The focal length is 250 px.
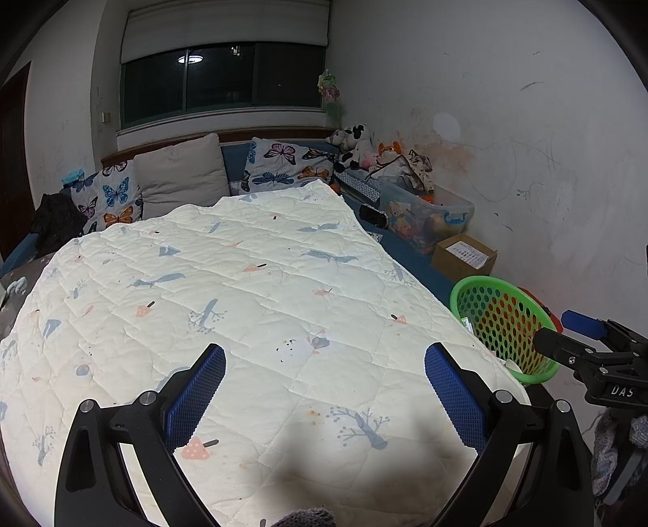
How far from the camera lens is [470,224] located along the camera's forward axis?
104.5cm

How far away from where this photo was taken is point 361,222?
4.151ft

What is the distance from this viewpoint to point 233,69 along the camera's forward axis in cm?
164.5

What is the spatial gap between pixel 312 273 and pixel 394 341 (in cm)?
16.0

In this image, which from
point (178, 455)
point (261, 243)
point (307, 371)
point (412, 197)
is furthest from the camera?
point (412, 197)

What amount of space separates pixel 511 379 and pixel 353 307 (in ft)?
0.765

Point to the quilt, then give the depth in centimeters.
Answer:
(243, 304), 31.0 centimeters

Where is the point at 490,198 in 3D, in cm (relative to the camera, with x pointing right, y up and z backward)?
(75.5, 34.8, -90.1)

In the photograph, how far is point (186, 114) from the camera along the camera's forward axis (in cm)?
171.5

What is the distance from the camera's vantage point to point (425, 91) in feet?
3.363

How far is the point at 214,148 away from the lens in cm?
132.2

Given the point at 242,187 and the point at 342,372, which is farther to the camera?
the point at 242,187

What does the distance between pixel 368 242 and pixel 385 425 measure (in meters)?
0.337

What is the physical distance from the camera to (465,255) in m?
0.961

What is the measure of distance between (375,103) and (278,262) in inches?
65.26

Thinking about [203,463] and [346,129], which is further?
[346,129]

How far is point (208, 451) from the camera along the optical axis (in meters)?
0.157

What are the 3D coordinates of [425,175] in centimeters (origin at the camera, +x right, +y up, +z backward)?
(54.4, 53.4, -117.3)
